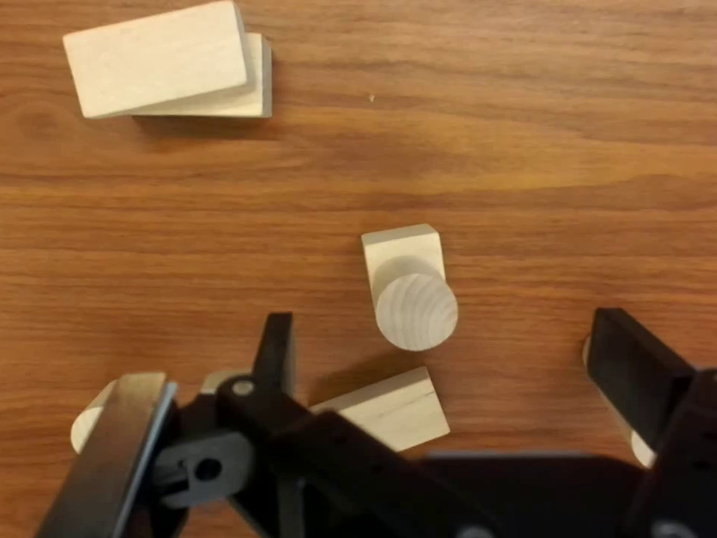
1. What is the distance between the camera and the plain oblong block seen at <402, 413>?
0.25 m.
